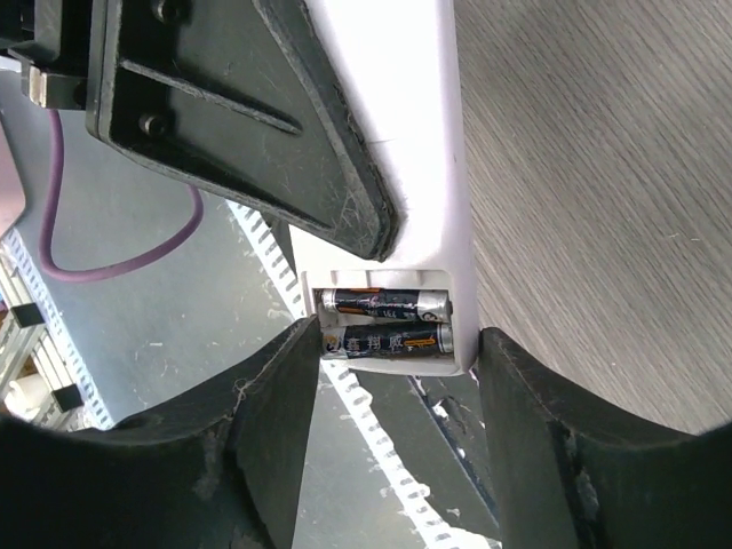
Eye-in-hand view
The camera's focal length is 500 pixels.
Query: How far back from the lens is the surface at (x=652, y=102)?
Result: 221 mm
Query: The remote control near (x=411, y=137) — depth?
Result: 124 mm
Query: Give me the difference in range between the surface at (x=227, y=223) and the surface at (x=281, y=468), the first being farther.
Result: 310 mm
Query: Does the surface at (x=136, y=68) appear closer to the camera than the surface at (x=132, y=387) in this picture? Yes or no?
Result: yes
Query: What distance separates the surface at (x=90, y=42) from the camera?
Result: 135 mm
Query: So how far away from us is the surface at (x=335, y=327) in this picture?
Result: 154 mm
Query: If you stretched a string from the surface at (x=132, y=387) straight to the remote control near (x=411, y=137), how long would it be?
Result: 521 mm
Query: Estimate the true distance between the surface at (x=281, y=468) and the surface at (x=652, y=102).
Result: 228 mm
